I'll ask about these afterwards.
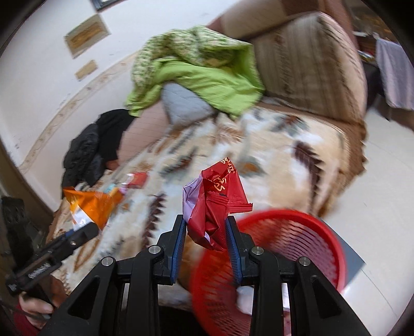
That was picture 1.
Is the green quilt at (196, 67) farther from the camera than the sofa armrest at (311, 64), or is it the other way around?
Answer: The green quilt.
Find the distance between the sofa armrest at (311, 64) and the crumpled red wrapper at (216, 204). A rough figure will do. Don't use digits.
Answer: Forty-nine centimetres.
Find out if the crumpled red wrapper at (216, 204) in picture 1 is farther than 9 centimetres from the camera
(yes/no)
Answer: Yes.
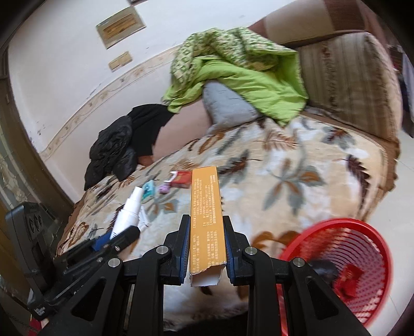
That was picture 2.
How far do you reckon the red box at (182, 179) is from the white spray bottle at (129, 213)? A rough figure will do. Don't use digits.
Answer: Thirty-one centimetres.
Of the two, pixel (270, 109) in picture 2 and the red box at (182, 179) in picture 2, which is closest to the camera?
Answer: The red box at (182, 179) in picture 2.
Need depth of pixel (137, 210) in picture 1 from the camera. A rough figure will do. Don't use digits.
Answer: Forty centimetres.
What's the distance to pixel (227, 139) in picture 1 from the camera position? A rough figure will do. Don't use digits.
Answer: Forty-six centimetres.
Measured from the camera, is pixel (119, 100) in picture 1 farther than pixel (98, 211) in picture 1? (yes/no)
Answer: Yes.
